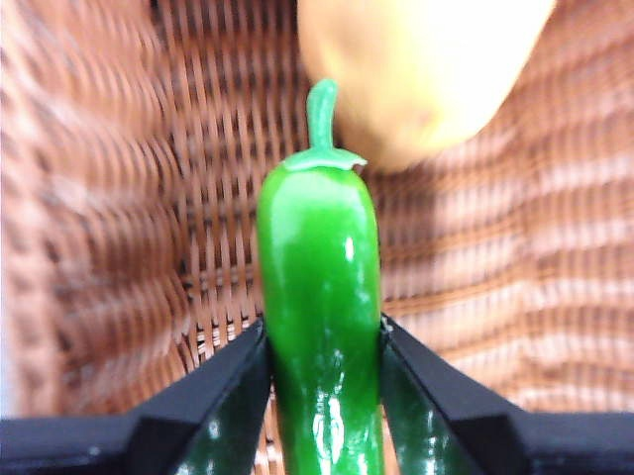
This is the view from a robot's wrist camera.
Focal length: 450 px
Query: Of the spot at (612,174) and the spot at (111,401), which sits deeper in the scene?
Result: The spot at (612,174).
Query: The glossy green pepper at pixel (320,297) closer than the spot at (569,147)?
Result: Yes.
Query: How far is the yellow-brown potato at pixel (422,69) from the glossy green pepper at pixel (320,297), in inches?
Result: 2.5 inches.
Query: Distance of the yellow-brown potato at pixel (422,69) from the lens, in inches?
Result: 4.5 inches.
Query: From the viewpoint of this shot, is the spot at (489,64) under 2.2 inches away?
Result: No.
Query: How far is the spot at (612,174) away from the spot at (489,64), in inches?
Result: 2.7 inches.
